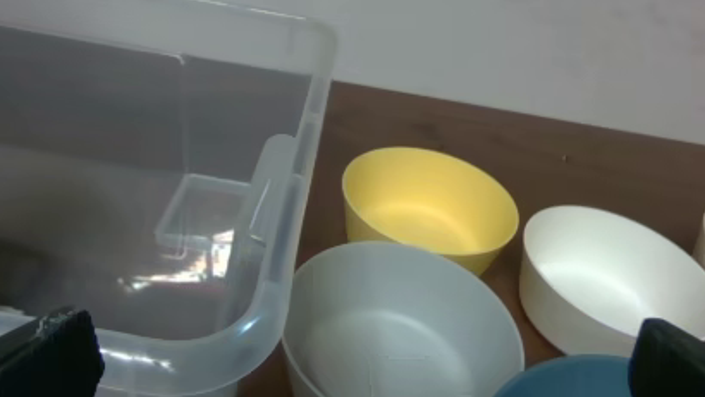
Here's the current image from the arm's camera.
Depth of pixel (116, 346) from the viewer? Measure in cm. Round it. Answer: 14 centimetres
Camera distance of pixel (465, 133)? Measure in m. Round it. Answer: 0.54 metres
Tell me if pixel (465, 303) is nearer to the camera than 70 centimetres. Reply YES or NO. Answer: YES
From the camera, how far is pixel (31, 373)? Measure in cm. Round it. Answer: 8 centimetres
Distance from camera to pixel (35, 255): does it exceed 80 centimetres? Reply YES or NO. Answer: NO
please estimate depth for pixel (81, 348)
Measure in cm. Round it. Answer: 9 centimetres
